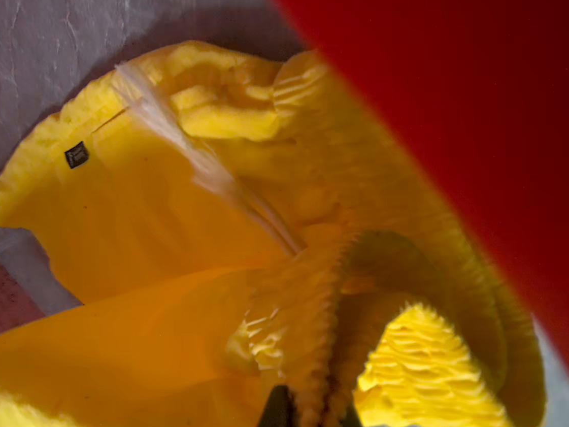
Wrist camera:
Q1. Estimate the distance between the camera and point (96, 6). Tell me briefly.
A1. From the lens, point (96, 6) is about 21.8cm away.

Q2. Which is closest to the camera between the gathered elastic waistband at (420, 366) and point (53, 120)? Answer in a sentence.
A2. Depth-wise, of the gathered elastic waistband at (420, 366) and point (53, 120), the nearer is the gathered elastic waistband at (420, 366).

Q3. Checking: how far is the gathered elastic waistband at (420, 366) from point (185, 105)? Answer in a sentence.
A3. As the crow flies, the gathered elastic waistband at (420, 366) to point (185, 105) is 16.8cm.

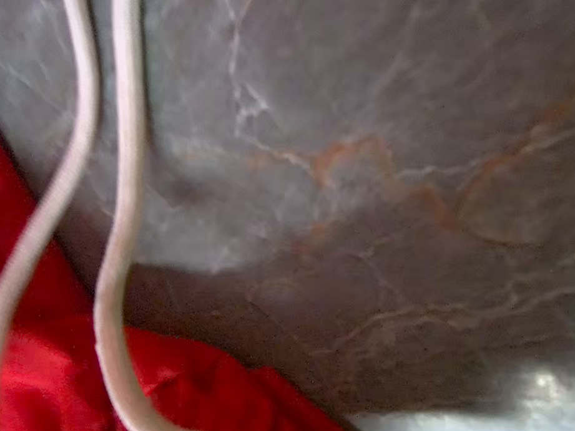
Q4. Estimate the distance between the camera and the drawstring at (132, 160). Tell me briefly.
A4. From the lens, the drawstring at (132, 160) is about 10.4cm away.

Q5. Which is closest to the camera between point (45, 403) and point (388, 2)? Tell me briefly.
A5. Depth-wise, of point (45, 403) and point (388, 2), the nearer is point (388, 2).

Q6. Checking: how far is point (378, 109) from the drawstring at (132, 160)? Answer in a sentence.
A6. As the crow flies, point (378, 109) to the drawstring at (132, 160) is 6.0cm.

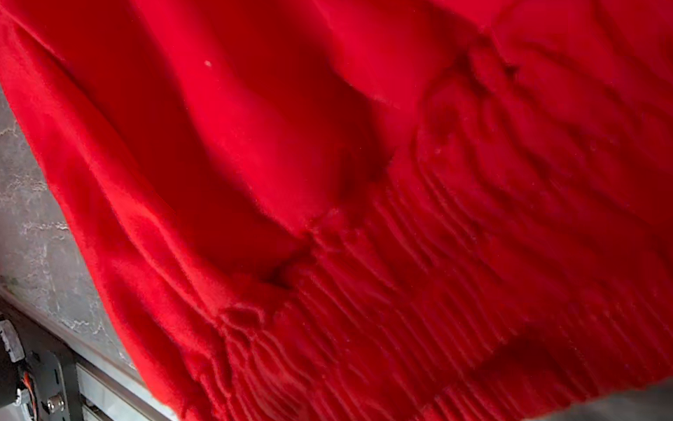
Q7. Estimate the distance between the camera and the waistband at (441, 297). Tell me briefly.
A7. From the lens, the waistband at (441, 297) is about 9.5cm away.

Q8. Which is closest to the camera between point (304, 246) and point (643, 306)? Tell me briefly.
A8. Depth-wise, of point (304, 246) and point (643, 306), the nearer is point (643, 306).

Q9. Checking: how far is point (304, 246) from the waistband at (441, 297)? Answer in a sentence.
A9. As the crow flies, point (304, 246) to the waistband at (441, 297) is 3.3cm.

